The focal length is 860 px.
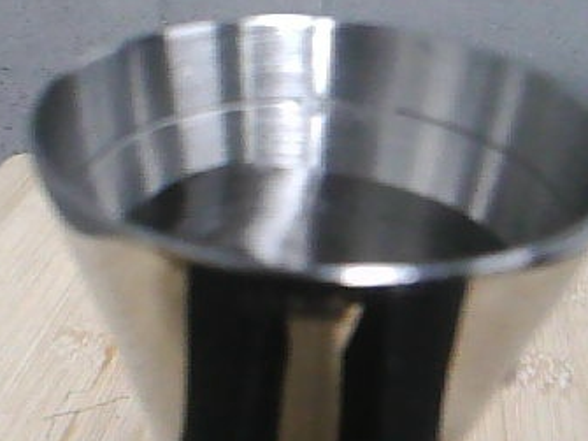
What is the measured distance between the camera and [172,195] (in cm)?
8.2

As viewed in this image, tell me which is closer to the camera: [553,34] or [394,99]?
[394,99]

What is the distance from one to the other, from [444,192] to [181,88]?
2.8 cm

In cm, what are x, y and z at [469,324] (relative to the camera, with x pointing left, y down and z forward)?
(-1.1, 0.7, 5.5)

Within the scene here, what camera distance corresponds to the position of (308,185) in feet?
0.284

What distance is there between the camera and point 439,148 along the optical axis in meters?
0.085

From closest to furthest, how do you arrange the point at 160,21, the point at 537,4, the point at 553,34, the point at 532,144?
the point at 532,144
the point at 160,21
the point at 553,34
the point at 537,4

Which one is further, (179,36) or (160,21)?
(160,21)

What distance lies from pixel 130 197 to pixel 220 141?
12mm

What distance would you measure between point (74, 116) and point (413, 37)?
1.31 inches

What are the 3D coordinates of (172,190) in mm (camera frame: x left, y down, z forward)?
(11, -3, 82)

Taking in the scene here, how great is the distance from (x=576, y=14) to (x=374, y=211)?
56.2 centimetres

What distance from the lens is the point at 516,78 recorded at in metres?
0.079

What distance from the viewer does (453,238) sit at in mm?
84

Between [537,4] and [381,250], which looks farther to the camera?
[537,4]

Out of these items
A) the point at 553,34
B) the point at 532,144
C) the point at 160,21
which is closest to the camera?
the point at 532,144

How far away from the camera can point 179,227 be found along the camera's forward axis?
0.266ft

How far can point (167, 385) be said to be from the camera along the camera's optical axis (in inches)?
2.53

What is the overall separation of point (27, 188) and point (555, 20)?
1.346ft

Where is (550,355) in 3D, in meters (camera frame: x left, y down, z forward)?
(-0.072, 0.038, 0.244)

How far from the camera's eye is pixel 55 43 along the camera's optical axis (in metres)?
0.475

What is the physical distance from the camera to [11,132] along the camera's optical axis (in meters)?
0.379
